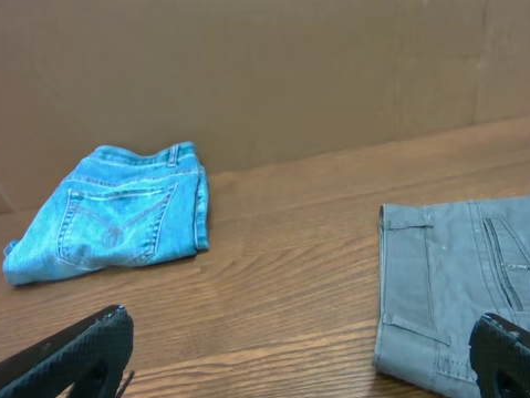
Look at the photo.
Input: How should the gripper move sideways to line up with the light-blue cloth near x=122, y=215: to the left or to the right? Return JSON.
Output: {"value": "left"}
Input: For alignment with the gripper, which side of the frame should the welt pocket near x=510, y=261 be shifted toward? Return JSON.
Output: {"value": "left"}
